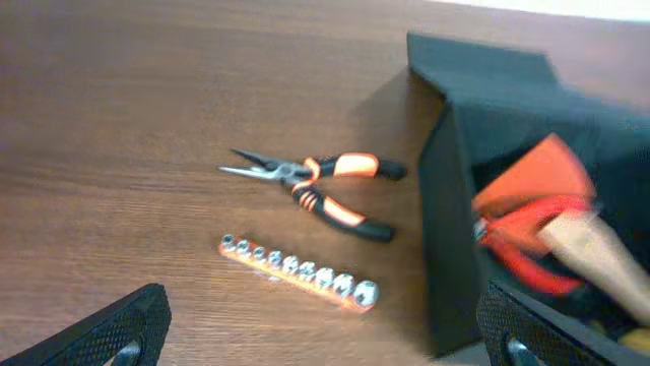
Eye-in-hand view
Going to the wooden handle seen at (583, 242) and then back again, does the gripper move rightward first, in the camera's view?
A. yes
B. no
A

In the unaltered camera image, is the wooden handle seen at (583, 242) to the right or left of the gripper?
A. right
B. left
A

